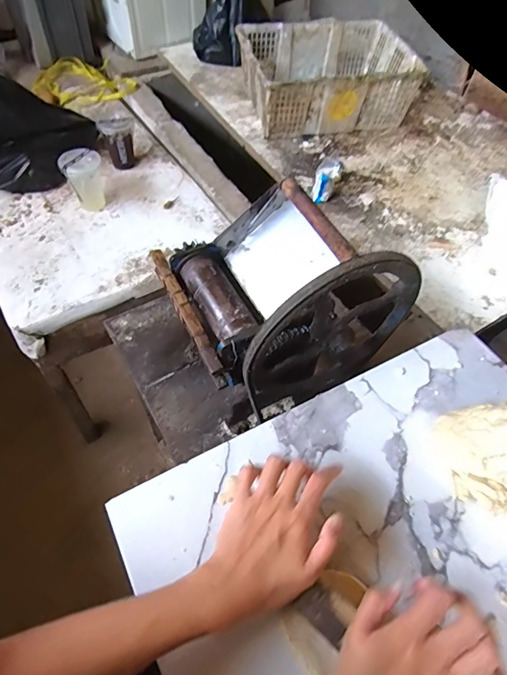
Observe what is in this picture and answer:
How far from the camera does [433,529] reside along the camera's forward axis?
0.41m

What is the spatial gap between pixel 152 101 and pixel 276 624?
1.42 m

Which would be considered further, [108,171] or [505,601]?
[108,171]

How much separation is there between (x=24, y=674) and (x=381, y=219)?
1014 mm

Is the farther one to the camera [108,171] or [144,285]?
[108,171]

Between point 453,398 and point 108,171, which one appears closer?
point 453,398

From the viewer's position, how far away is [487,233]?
93.5 centimetres

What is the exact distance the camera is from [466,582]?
0.38 metres

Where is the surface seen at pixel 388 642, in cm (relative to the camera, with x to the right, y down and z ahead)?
(9.8, 22.1, 30.0)

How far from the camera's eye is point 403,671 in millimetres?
290

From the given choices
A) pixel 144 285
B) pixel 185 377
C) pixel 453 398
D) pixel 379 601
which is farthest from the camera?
pixel 144 285

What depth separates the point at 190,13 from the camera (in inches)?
54.87

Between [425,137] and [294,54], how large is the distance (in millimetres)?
482

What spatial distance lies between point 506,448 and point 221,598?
11.53 inches

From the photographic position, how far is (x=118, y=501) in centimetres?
41.2

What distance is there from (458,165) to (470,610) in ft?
3.83

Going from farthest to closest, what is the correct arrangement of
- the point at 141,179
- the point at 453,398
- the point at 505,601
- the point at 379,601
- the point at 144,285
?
the point at 141,179, the point at 144,285, the point at 453,398, the point at 505,601, the point at 379,601

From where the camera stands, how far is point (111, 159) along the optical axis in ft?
3.71

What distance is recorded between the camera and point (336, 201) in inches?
40.95

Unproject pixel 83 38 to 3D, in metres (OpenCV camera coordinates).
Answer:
(-0.588, -1.034, 1.435)

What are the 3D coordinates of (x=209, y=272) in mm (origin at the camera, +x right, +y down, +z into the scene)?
(-62, -90, 580)

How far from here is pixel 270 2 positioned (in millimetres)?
1549

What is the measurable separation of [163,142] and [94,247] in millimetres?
448
